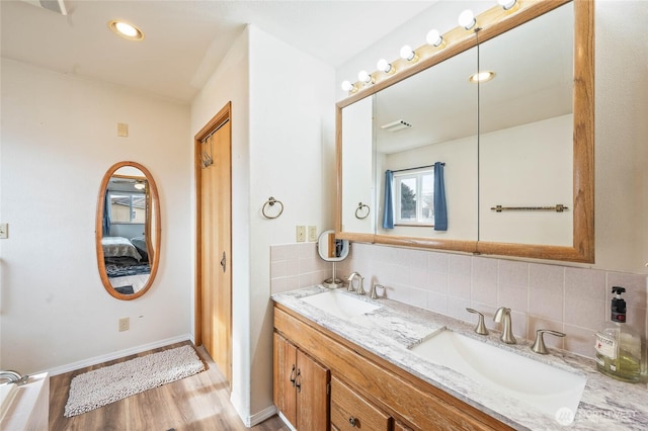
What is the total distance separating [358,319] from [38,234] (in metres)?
2.55

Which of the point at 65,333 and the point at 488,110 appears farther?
the point at 65,333

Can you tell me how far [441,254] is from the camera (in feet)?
4.44

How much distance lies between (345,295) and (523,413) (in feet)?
3.61

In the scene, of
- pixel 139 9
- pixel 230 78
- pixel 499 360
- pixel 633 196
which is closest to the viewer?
pixel 633 196

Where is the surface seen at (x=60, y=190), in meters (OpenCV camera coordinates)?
(-2.15, -0.20, 2.12)

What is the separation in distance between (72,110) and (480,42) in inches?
117

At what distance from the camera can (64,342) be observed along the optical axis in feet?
7.00

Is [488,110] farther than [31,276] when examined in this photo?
No

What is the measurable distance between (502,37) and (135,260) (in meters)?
3.08

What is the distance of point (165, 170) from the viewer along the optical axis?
8.49 feet

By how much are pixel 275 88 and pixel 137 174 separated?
5.53ft

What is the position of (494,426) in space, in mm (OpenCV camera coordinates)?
(460, 570, 700)

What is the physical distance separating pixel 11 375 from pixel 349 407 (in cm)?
166

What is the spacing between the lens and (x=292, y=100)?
1.77 meters

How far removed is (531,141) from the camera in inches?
40.0

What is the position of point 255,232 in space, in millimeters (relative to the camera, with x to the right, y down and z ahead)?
(-423, 104, 1607)

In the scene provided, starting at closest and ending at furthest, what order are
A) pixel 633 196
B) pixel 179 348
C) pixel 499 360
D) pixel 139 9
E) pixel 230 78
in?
1. pixel 633 196
2. pixel 499 360
3. pixel 139 9
4. pixel 230 78
5. pixel 179 348

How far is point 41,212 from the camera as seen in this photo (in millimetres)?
2045

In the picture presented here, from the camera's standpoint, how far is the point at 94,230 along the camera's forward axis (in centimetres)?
226

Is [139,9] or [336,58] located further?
[336,58]

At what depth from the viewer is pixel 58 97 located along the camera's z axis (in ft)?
6.91

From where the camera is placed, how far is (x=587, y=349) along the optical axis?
935 mm
